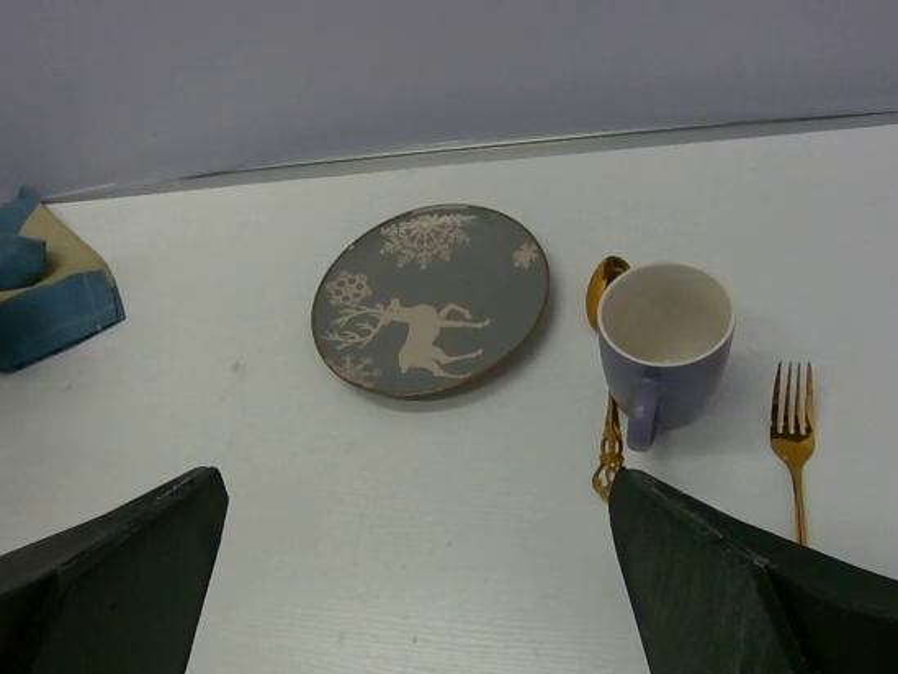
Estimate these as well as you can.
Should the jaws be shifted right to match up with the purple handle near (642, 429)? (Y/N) Y
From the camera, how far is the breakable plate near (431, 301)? The z-distance from the camera to the breakable plate near (431, 301) is 56.8 centimeters.
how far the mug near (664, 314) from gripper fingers From the end effector fingertips to the mug near (664, 314) it is 32.3 centimeters.
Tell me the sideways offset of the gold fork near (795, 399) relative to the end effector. To be in line with the gold fork near (795, 399), the fingertips should slide 26.1 centimeters to the right.
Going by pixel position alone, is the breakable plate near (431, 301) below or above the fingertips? The breakable plate near (431, 301) appears above the fingertips in the photo.
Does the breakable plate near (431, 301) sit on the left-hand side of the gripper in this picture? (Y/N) N
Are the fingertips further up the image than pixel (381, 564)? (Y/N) Y.
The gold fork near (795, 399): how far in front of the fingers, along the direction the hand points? Along the tool axis, the gold fork near (795, 399) sits beyond the tool tip by 20.2 centimeters.
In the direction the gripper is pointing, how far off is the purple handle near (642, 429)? Projected onto the approach axis, the distance from the fingertips to the purple handle near (642, 429) comes to 15.0 centimeters.
